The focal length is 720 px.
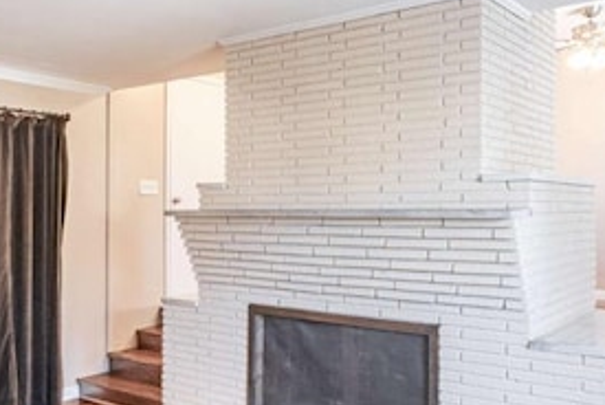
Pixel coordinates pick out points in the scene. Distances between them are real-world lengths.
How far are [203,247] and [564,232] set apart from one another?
6.34 ft

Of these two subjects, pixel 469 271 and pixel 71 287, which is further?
pixel 71 287

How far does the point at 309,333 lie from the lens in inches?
150

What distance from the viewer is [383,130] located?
3.51 meters

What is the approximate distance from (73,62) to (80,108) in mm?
692

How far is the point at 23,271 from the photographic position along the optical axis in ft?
15.1

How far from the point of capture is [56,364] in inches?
188

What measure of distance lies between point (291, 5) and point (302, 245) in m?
1.16

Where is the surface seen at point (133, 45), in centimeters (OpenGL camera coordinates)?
(-96, 87, -410)

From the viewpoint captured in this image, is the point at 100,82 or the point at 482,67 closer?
the point at 482,67

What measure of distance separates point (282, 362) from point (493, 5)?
2042 mm

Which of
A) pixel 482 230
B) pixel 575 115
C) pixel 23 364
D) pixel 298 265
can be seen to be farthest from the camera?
pixel 575 115

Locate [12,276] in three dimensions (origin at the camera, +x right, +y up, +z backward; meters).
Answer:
(-1.91, -0.48, -4.55)

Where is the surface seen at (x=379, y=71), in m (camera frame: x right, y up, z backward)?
(0.35, 0.60, -3.54)

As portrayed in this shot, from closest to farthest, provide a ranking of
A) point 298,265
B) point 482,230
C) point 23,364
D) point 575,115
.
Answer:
point 482,230
point 298,265
point 23,364
point 575,115

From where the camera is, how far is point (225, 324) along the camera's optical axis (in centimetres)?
411

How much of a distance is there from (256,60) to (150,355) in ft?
8.19

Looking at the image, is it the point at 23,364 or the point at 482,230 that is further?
the point at 23,364

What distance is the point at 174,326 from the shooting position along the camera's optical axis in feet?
14.2

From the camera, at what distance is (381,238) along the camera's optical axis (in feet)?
11.3

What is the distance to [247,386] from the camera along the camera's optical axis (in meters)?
3.99

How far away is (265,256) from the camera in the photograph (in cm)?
391

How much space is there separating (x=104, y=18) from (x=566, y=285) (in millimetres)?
2637
